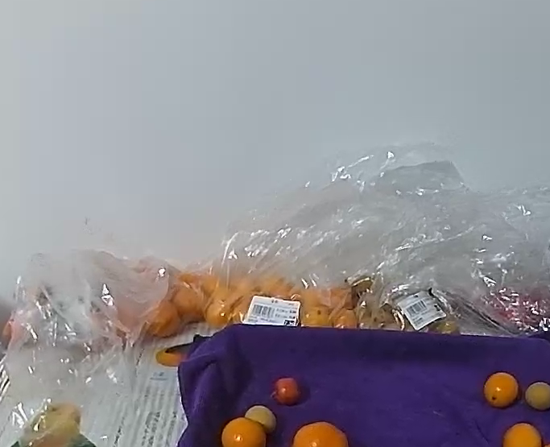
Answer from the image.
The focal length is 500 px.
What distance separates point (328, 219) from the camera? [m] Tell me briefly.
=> 0.567 metres.
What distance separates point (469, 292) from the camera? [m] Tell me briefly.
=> 0.507 metres.
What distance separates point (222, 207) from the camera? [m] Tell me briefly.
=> 0.593 metres.
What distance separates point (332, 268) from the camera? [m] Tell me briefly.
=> 0.555 metres.
